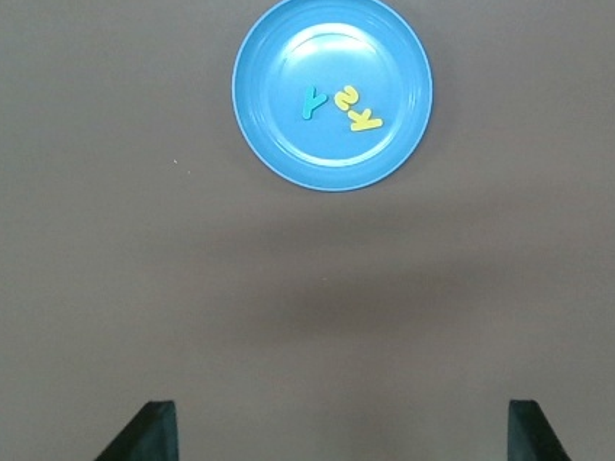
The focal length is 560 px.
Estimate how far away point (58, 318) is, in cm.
62.1
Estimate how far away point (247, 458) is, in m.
0.666
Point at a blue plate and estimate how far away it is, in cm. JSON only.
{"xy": [332, 89], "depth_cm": 57.1}
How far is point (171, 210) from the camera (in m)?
0.600
